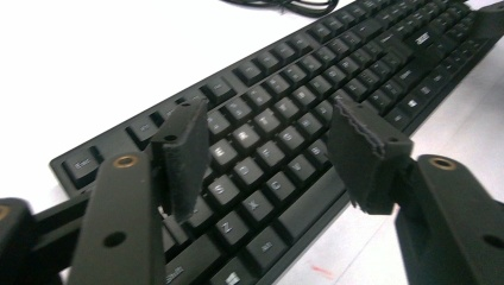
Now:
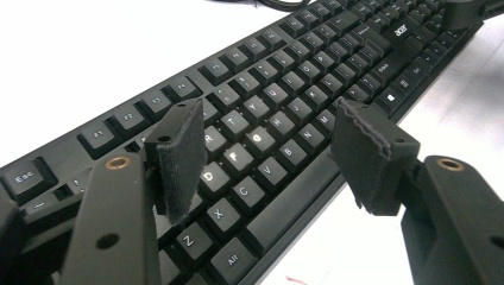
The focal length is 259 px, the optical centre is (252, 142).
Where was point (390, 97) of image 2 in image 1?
[411, 103]
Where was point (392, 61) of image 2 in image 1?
[414, 68]
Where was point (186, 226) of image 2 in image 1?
[224, 214]
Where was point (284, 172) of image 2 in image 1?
[313, 169]
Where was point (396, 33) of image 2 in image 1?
[417, 42]
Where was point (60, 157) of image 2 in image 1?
[111, 147]
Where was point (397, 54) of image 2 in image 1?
[418, 61]
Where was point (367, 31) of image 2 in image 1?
[390, 39]
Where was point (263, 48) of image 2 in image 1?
[291, 52]
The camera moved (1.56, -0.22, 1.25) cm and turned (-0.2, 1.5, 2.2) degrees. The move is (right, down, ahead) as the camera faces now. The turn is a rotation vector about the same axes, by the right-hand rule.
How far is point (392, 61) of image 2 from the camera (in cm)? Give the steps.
Match in image 1: (414, 68)
Lens distortion: small
With the camera's turn undone = (414, 68) rotated by (0.2, -1.5, -2.2) degrees = (402, 62)
Disparity in x = 402 - 392 = 10 px
Pixels from centre = 402 - 252 = 150 px
Depth = (focal length * move right - pixels from centre * move ahead) / disparity = (259 * 1.56 - 150 * 1.25) / 10 = (404.04 - 187.5) / 10 = 216.54 / 10 = 21.7 cm
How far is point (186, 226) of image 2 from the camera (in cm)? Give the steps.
Match in image 1: (224, 214)
Lens distortion: small
With the camera's turn undone = (224, 214) rotated by (0.2, -1.5, -2.2) degrees = (220, 214)
Disparity in x = 220 - 186 = 34 px
Pixels from centre = 220 - 252 = -32 px
Depth = (focal length * move right - pixels from centre * move ahead) / disparity = (259 * 1.56 - (-32) * 1.25) / 34 = (404.04 - (-40)) / 34 = 444.04 / 34 = 13.1 cm
